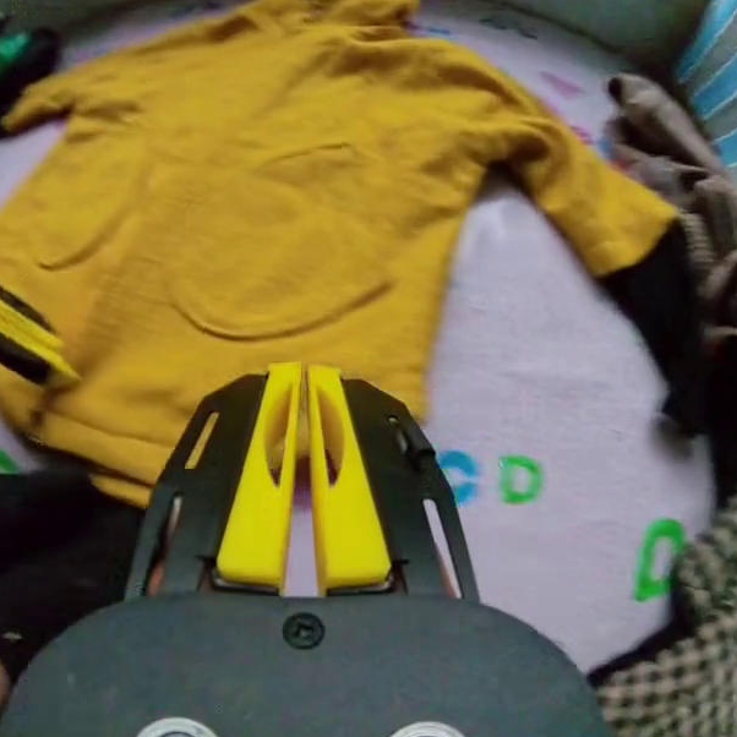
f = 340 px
### Taking point [391, 496] as the closer one, how much farther is point [408, 98]?
20.5cm

### What's the range from the camera to point [192, 200]?
22.0cm

### which of point [88, 438] and point [135, 101] does the camera see from farther away
Point [135, 101]

### How far away from the viewer does point [174, 298] sit?
20.0cm

### What's the range from the camera to point [327, 268]?
21.6cm

